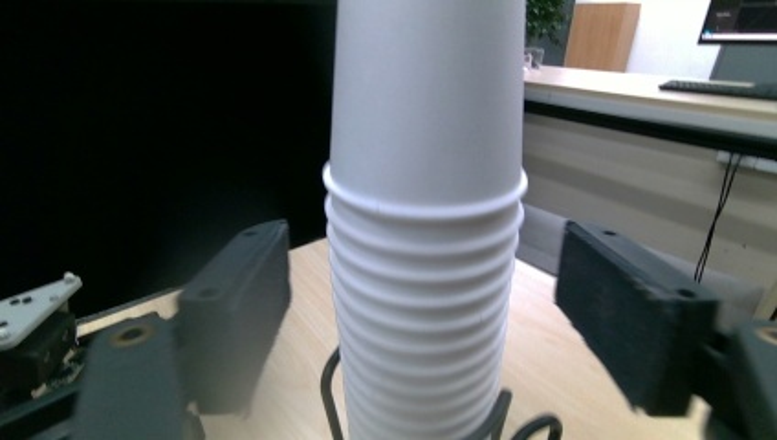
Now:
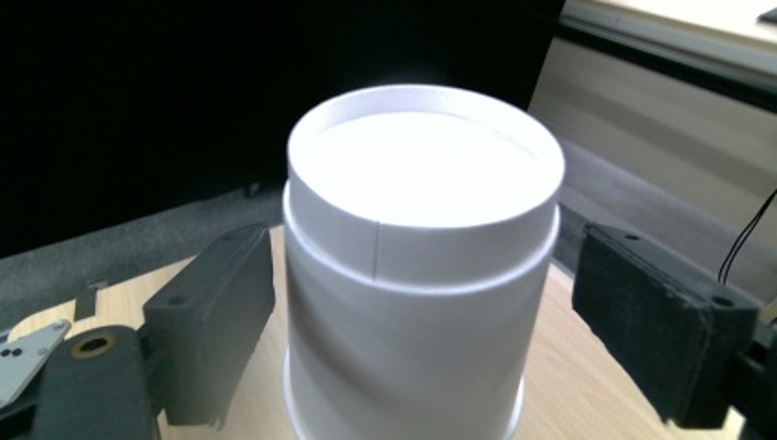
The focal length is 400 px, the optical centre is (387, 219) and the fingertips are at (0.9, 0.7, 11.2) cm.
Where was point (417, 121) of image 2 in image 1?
out of view
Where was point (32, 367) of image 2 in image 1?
[42, 310]
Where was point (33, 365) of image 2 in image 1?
[44, 309]
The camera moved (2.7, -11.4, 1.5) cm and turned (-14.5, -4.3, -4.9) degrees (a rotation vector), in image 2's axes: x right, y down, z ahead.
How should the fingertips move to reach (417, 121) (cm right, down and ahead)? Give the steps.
Same point in image 1: out of view, so can't triangulate
Depth by eye: about 12.0 cm
Right of the camera = (x - centre x) * depth / focal length = (417 - 387) * 12.0 / 400 = 0.9 cm
Down from the camera = (y - centre y) * depth / focal length = (121 - 219) * 12.0 / 400 = -2.9 cm
From the fingertips = (right, down, depth) - fingertips = (0.9, -2.9, 12.0) - (0.9, 0.7, 11.2) = (0.0, -3.6, 0.8) cm
Between the fingers? no
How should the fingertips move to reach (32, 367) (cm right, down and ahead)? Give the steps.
Same point in image 1: (42, 310)
Lens distortion: small
Corrected for the turn = (42, 310) rotated by (14.5, 4.3, 4.9) degrees = (94, 179)
Shift in y = 179 - 367 = -188 px
Pixels from centre = 179 - 219 = -40 px
Depth = (focal length * move down - pixels from centre * move ahead) / shift = (400 * (-11.4) - (-40) * 1.5) / (-188) = (-4560 - (-60)) / (-188) = -4500 / (-188) = 23.9 cm
Right of the camera: about -21.5 cm
Down from the camera: about 9.0 cm
From the fingertips = (right, down, depth) - fingertips = (-21.5, 9.0, 23.9) - (0.9, 0.7, 11.2) = (-22.4, 8.3, 12.7) cm
Between the fingers? no
